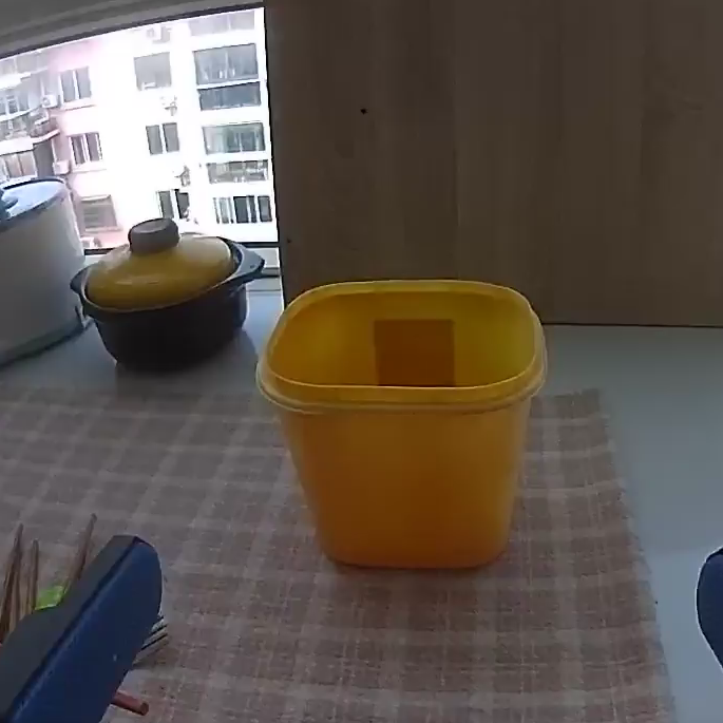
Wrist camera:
Of the left or right border of the picture, which does the wooden board at x=579, y=101 sit nearer to?
right
If a robot planned a grasp for the yellow bin at x=433, y=430 assuming it was the size of the wooden board at x=579, y=101, would it overestimate or underestimate the object's width?
overestimate
If every pixel's y were replaced by height minus y, which side would the wooden board at x=579, y=101 land on, left or right?
right
Would a sticker reading 'bigger of the pair' be misplaced if it went on the yellow bin at x=433, y=430 rather than the wooden board at x=579, y=101?
yes
